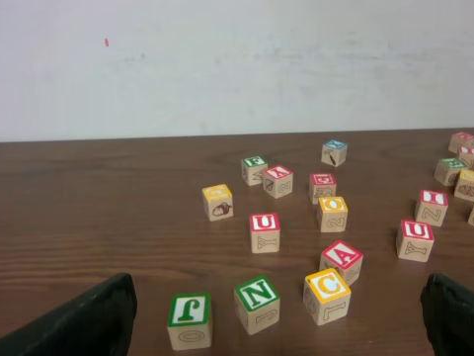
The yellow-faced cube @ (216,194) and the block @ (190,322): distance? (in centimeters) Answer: 17.2 centimeters
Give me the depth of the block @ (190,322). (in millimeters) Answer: 240 millimeters
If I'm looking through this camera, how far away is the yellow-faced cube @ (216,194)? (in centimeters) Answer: 38.7 centimeters
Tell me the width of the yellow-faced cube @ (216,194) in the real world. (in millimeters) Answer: 32 millimeters
